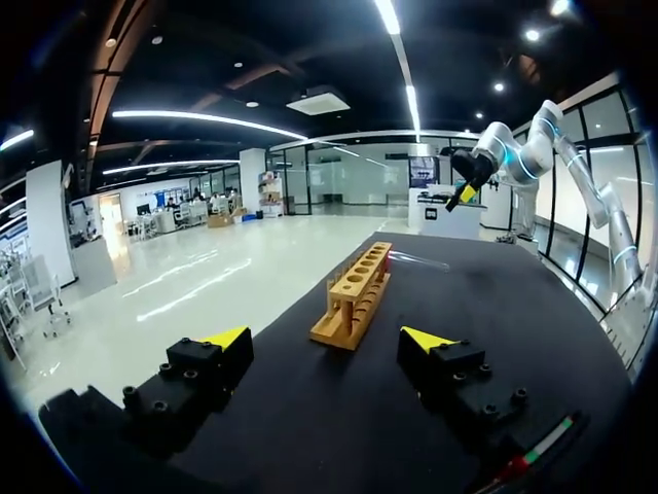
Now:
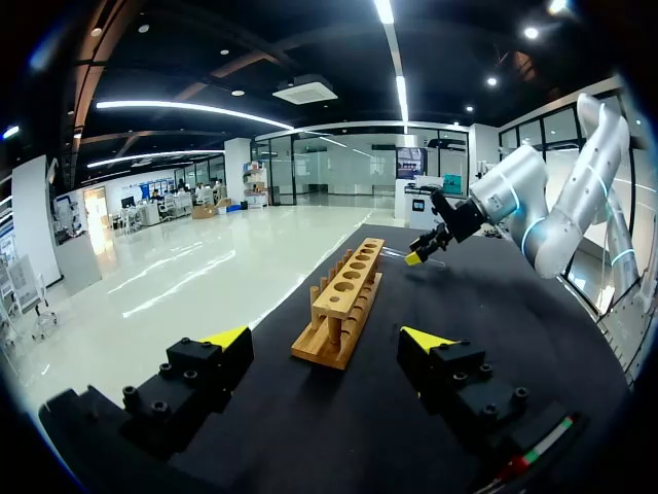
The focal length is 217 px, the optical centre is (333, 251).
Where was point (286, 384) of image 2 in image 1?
[304, 362]
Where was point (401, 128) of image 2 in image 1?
[413, 137]
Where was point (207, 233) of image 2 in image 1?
[222, 241]
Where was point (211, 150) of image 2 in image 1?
[226, 160]
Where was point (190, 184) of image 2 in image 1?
[206, 193]
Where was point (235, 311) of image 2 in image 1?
[251, 316]
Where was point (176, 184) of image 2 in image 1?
[191, 193]
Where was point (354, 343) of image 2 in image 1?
[363, 329]
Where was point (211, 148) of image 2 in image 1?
[226, 158]
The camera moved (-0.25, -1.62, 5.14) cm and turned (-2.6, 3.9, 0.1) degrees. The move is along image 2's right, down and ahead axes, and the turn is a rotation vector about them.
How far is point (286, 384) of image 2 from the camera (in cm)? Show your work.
In image 1: (304, 362)
Lens distortion: too large to triangulate
Depth by eye ≈ 20.4 cm
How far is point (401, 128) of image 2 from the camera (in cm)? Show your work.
In image 1: (413, 137)
Lens distortion: too large to triangulate
Depth by eye ≈ 459.0 cm
